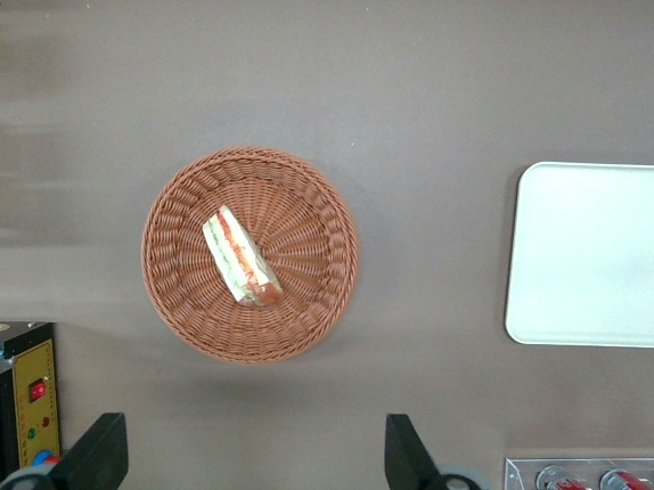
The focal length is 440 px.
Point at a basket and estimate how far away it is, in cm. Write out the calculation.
Location: (297, 221)
Edges: (141, 255), (358, 255)
Apparent span = 358 - 141 = 217 px
Physical span ≈ 29.0 cm
Distance from the camera = focal length * physical span / apparent span = 440 * 29.0 / 217 = 58.8 cm
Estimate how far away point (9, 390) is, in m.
0.550
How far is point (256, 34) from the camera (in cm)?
60.7
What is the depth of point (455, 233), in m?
0.640
